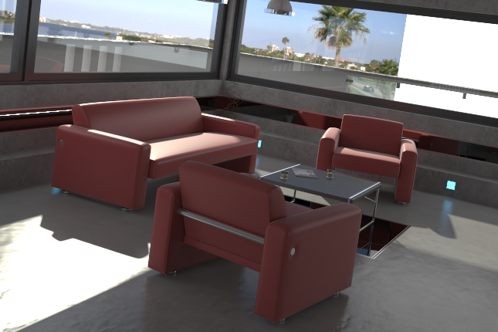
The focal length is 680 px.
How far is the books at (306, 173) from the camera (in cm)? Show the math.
Opposite edges: (292, 171), (315, 174)
Physical size ≈ 24.4 cm
Apparent size = √((315 − 292)² + (174 − 171)²) = 23 px
Depth = focal length × physical size ÷ apparent size = 680 × 24.4 ÷ 23 = 721.4 cm
